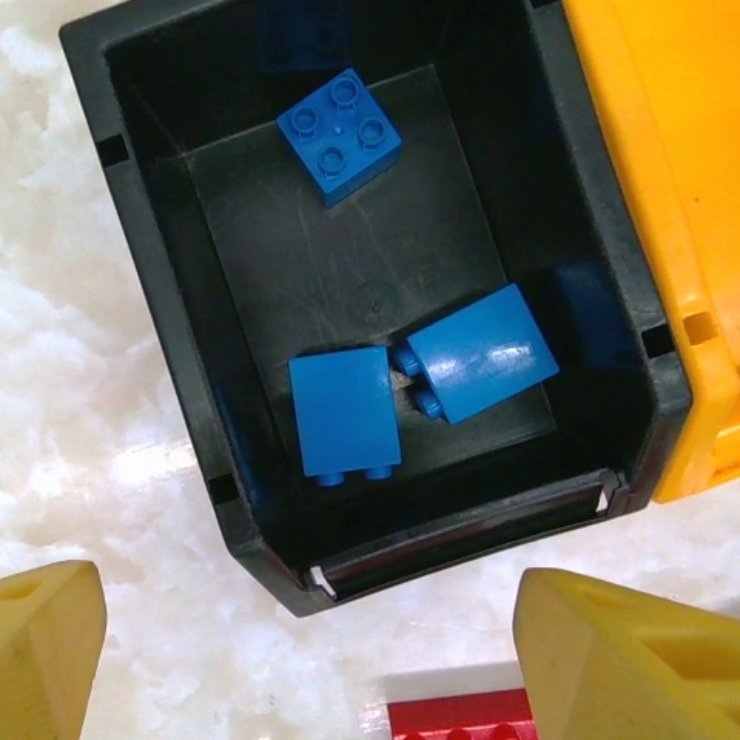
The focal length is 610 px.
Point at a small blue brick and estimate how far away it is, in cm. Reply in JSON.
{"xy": [343, 137], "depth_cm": 20.5}
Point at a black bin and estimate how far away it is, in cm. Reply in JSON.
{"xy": [497, 196], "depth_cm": 20.3}
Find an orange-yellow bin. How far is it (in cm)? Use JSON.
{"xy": [696, 80], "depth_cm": 21.6}
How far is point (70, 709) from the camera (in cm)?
8.3
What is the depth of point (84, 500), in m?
0.24
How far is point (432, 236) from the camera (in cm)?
22.3
